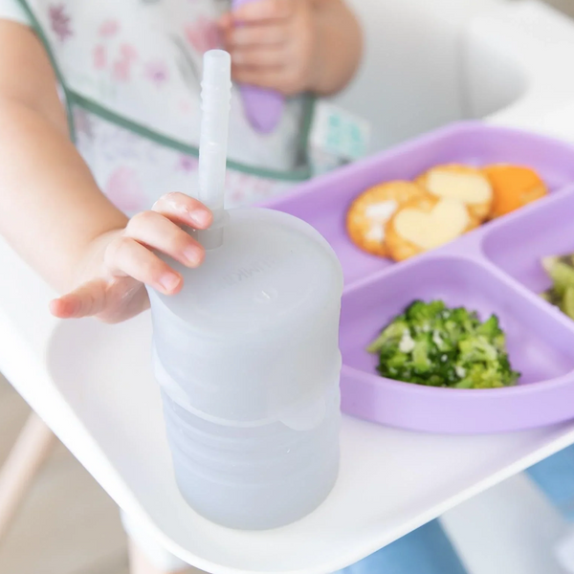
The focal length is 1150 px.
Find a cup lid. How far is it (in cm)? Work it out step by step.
Position in the image: (255, 275)
Endpoints: (156, 312), (330, 247)
Size in the image = √((330 − 156)² + (312 − 247)²) = 186 px
Physical size ≈ 6.9 cm
Depth = focal length × physical size / size in the image = 1150 × 6.9 / 186 = 42.7 cm
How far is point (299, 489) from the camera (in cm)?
47.0
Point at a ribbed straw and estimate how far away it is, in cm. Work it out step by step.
Position in the image: (214, 134)
Endpoints: (210, 241), (216, 50)
Size in the image = √((216 − 210)² + (241 − 50)²) = 191 px
Physical size ≈ 6.8 cm
Depth = focal length × physical size / size in the image = 1150 × 6.8 / 191 = 40.9 cm
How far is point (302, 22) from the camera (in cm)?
78.5
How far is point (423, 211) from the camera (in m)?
0.64
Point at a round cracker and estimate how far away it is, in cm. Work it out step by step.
Position in the image: (406, 244)
Endpoints: (386, 244), (464, 204)
Size in the image = √((464 − 386)² + (244 − 204)²) = 88 px
Physical size ≈ 4.8 cm
Depth = focal length × physical size / size in the image = 1150 × 4.8 / 88 = 62.7 cm
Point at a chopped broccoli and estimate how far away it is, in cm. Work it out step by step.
Position in the image: (443, 348)
Endpoints: (376, 339), (508, 360)
Size in the image = √((508 − 376)² + (360 − 339)²) = 134 px
Physical size ≈ 6.3 cm
Depth = focal length × physical size / size in the image = 1150 × 6.3 / 134 = 54.1 cm
